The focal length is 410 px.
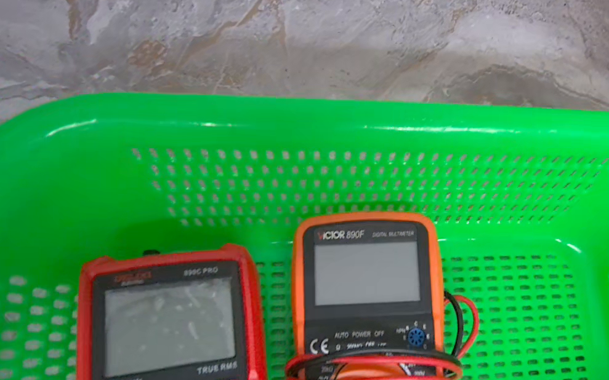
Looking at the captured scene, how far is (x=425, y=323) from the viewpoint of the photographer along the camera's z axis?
19.7cm

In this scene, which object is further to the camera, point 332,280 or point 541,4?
point 541,4

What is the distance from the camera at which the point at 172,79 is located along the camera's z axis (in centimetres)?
30.7

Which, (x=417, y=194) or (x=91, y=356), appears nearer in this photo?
(x=91, y=356)

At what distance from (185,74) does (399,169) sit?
17.2 cm

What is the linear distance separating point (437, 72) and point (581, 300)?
0.18 metres

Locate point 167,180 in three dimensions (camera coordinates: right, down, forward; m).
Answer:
(-0.062, -0.002, 0.213)

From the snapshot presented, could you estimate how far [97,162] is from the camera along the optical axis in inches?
7.76

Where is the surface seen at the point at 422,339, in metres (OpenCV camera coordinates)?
(0.059, 0.070, 0.194)

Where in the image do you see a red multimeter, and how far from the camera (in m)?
[171, 358], 0.193 m

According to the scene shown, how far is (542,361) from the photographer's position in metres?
0.23

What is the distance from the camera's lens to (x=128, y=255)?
0.24 meters

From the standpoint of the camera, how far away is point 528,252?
0.25m

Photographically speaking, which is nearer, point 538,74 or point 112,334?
point 112,334

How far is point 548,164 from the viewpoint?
0.19 metres

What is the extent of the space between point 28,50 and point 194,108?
0.18 metres

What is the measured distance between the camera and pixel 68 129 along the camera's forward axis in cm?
18.9
